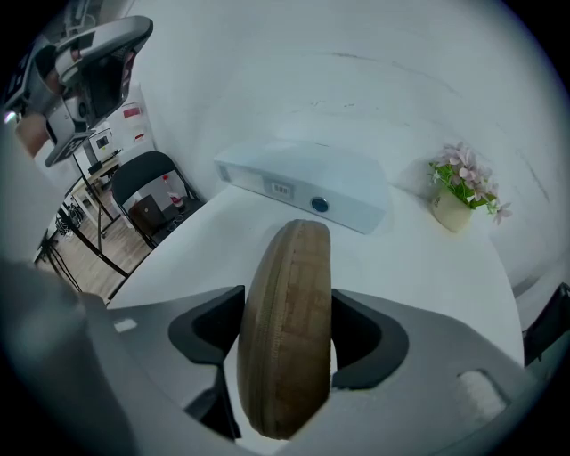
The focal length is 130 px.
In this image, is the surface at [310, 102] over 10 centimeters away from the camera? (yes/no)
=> yes
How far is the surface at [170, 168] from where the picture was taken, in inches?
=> around 25.2 inches
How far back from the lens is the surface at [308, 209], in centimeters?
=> around 22.1 centimeters
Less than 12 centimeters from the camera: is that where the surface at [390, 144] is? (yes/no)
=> no
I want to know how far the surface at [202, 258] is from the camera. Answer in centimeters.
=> around 16.3 centimeters
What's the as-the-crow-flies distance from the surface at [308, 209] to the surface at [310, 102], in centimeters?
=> around 30.3 centimeters
